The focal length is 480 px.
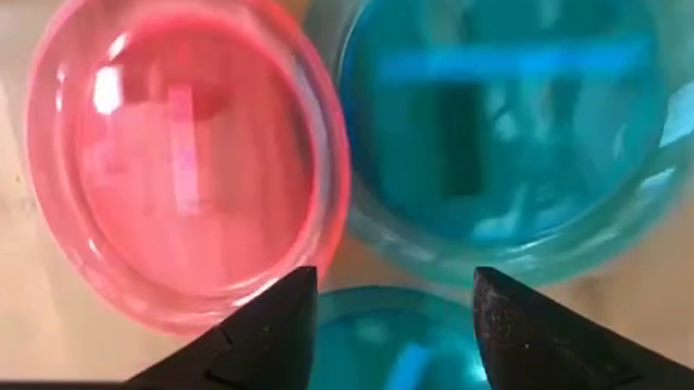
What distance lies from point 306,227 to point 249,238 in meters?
0.028

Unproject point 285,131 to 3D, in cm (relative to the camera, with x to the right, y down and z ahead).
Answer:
(-2.7, -2.8, 21.3)

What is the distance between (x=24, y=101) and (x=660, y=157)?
11.14 inches

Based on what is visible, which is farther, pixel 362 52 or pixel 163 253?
pixel 163 253

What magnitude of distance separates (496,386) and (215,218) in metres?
0.164

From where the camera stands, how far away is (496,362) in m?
0.090

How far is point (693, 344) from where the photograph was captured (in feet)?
0.640

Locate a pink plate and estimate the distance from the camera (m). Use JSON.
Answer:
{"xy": [183, 157], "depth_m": 0.223}

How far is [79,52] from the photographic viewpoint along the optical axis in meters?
0.225

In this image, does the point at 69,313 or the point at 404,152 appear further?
the point at 69,313

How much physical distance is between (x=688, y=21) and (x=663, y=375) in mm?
172

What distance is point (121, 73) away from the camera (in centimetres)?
22.3

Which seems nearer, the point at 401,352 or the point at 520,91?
the point at 520,91

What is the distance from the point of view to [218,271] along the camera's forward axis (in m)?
0.229

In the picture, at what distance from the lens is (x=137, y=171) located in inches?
9.01

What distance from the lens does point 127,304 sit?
241 mm

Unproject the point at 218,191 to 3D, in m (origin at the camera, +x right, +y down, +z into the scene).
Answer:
(-0.059, -0.002, 0.223)

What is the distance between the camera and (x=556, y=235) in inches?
7.74
